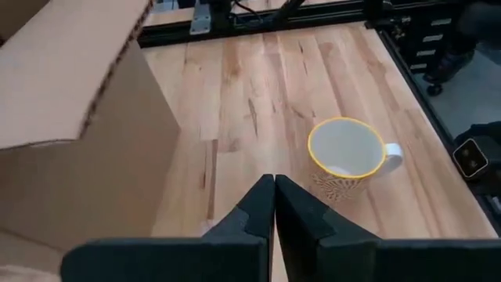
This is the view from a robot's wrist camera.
how much do we shift the wrist sideways to center the fingers on the white handle
No need to be exact. Don't use digits.
=> Six inches right
Say whether the arm needs to shift left or right to align with the mug.
=> Right
Would the gripper still be short of the mug after advancing 10 inches in the direction it points? (Y/N)
=> N
